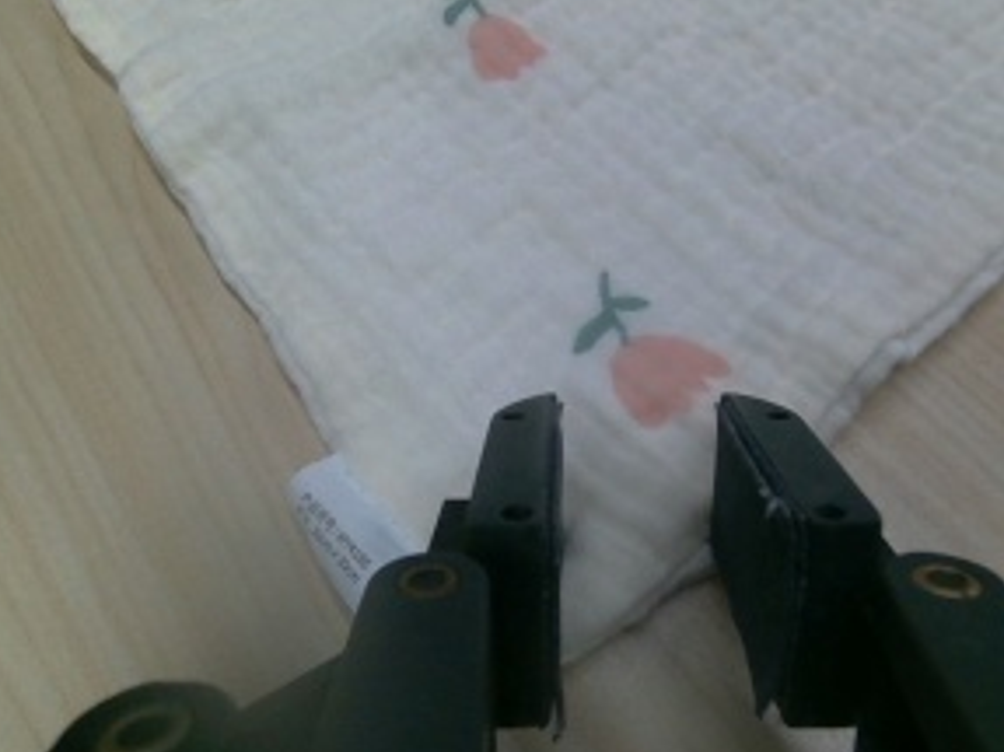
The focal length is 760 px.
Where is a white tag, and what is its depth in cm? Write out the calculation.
Location: (355, 536)
Endpoints: (317, 549), (374, 503)
Size in pixels = √((374 - 317)² + (549 - 503)²) = 73 px
Real size ≈ 1.1 cm
Depth = focal length · real size / size in pixels = 760 · 1.1 / 73 = 11.5 cm
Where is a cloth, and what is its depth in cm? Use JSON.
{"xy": [627, 201], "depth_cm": 13.5}
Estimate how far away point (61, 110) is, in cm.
15.1
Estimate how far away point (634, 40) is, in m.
0.150
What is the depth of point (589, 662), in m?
0.105
